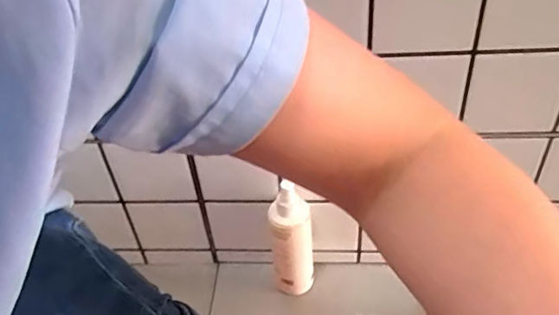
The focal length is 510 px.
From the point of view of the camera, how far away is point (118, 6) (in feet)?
0.598

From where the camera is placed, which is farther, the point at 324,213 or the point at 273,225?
the point at 324,213

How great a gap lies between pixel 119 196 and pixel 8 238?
18.31 inches

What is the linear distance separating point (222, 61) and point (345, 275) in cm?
55.2

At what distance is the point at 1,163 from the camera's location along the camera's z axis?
17.4 cm

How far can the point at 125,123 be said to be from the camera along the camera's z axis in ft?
0.692

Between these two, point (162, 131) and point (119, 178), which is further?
point (119, 178)

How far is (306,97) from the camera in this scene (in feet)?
0.747

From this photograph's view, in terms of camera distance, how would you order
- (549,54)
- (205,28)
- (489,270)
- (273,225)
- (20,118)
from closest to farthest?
(20,118) < (205,28) < (489,270) < (549,54) < (273,225)

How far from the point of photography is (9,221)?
0.183 m

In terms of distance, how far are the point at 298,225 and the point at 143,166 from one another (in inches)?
7.68

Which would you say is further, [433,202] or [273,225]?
[273,225]

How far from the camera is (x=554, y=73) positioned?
489 millimetres

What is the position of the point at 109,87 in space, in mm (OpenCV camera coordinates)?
(-64, -26, 194)

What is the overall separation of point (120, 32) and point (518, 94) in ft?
1.432

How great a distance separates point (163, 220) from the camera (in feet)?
2.175

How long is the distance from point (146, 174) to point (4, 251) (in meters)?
0.429

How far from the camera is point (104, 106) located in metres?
0.199

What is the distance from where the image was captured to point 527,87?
1.647 ft

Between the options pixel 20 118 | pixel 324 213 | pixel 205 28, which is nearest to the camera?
pixel 20 118

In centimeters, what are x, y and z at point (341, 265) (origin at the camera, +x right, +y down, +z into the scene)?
(8.4, 14.7, 69.8)

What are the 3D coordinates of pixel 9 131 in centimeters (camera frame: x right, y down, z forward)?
(-8.8, -0.9, 16.8)

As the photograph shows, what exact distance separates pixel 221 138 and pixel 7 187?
0.083 metres
